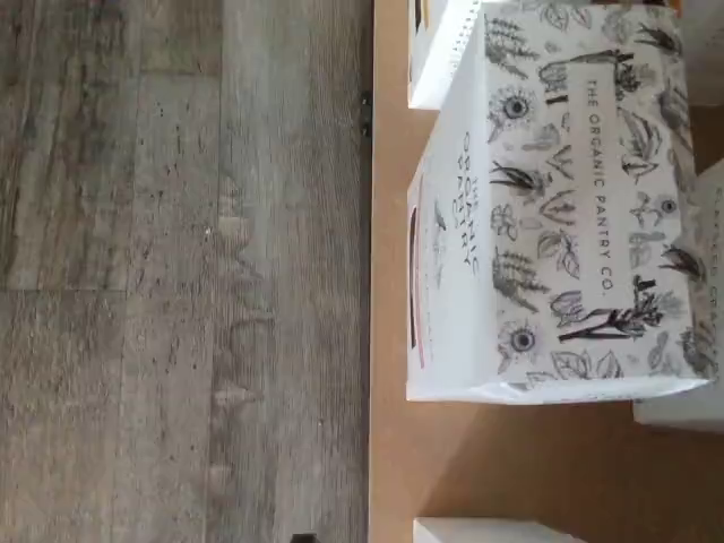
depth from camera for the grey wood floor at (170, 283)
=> 17.2 in
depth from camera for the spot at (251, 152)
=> 17.8 in
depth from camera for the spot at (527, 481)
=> 12.8 in
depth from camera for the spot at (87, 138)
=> 17.5 in
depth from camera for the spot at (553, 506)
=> 12.8 in
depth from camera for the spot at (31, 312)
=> 16.8 in
